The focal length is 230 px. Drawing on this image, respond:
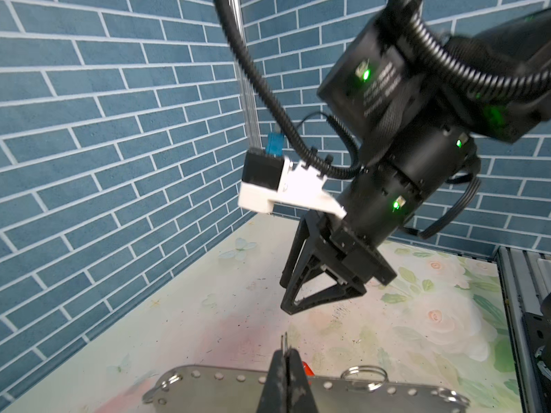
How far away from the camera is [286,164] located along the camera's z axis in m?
0.187

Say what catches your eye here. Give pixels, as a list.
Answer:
- keyring [365,370]

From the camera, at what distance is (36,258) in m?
0.430

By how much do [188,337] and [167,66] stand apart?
1.892 ft

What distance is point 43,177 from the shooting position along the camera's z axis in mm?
430

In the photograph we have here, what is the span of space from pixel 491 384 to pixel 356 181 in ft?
1.308

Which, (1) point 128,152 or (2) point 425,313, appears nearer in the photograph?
(2) point 425,313

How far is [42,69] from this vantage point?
0.420 meters

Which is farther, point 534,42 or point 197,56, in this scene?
point 197,56

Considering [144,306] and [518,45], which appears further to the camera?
[144,306]

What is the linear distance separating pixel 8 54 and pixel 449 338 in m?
0.841

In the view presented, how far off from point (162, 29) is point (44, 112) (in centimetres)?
30.1

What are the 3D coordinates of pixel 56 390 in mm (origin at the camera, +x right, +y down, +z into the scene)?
(-393, 309, 405)

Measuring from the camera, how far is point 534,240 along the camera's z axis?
0.518 meters

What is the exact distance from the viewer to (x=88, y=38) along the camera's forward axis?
46.5 centimetres

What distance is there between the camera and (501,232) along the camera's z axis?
54.9cm

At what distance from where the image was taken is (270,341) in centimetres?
42.9

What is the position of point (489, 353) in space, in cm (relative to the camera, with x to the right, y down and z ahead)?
(36.0, 23.1, 35.6)
